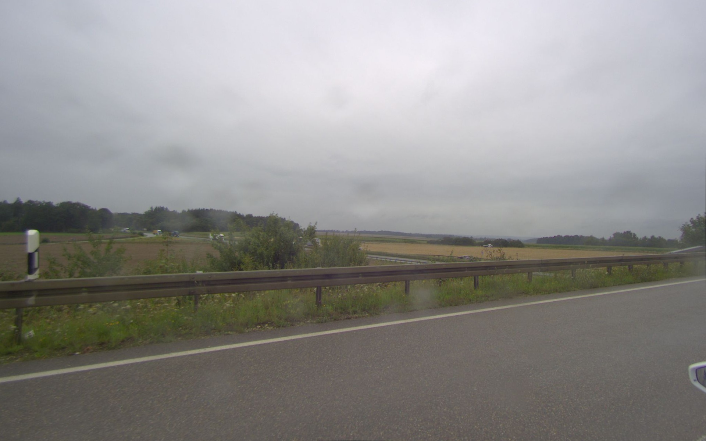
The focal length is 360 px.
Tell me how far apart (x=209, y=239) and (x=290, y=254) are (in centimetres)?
279

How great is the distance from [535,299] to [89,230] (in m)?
12.8

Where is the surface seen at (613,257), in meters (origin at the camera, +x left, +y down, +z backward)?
(-7.75, 1.00, -10.87)

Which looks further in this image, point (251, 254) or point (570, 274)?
point (251, 254)

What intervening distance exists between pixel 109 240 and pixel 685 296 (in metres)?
15.4

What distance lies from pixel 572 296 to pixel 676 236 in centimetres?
2946

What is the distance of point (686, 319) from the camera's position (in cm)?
594

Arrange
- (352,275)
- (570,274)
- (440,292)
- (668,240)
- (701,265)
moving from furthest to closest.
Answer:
(668,240) > (701,265) > (570,274) > (440,292) > (352,275)

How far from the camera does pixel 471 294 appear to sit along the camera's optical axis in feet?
24.9

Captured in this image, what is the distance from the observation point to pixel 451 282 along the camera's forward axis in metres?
8.43

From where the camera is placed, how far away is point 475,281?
8.46m

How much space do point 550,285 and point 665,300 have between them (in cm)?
215

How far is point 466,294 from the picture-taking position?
7.60 metres

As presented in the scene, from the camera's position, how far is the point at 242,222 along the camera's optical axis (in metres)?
11.9

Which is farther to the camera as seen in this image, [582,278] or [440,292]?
[582,278]

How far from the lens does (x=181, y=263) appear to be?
9.04m

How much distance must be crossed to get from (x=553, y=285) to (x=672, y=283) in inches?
143

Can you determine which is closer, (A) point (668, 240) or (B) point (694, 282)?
(B) point (694, 282)

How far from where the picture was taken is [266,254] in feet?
37.8

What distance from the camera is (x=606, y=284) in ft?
30.4

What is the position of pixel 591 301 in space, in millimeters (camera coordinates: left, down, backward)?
(-4737, 1504, -7269)

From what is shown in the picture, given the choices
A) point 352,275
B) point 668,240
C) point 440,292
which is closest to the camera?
point 352,275

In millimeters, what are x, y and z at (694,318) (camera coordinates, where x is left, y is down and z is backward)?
(-5545, 1502, -5919)
